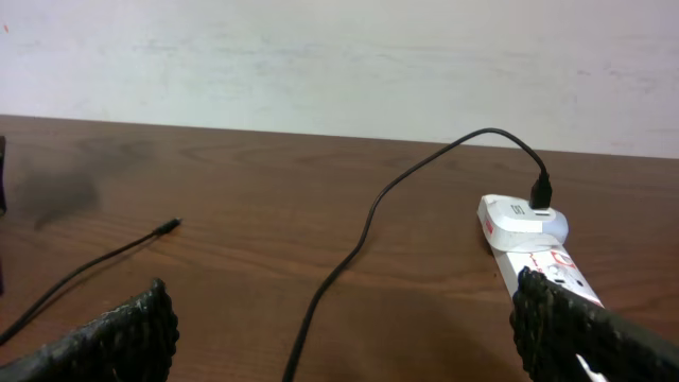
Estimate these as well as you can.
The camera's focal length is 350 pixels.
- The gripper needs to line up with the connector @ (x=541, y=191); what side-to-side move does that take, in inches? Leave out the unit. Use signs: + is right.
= +7.5
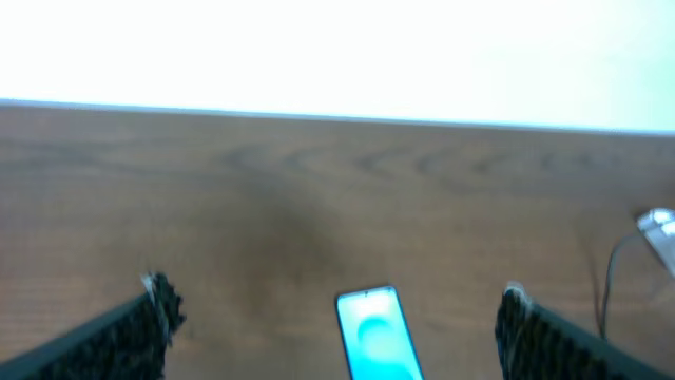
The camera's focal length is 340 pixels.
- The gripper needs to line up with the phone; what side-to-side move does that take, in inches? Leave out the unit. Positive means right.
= +1.5
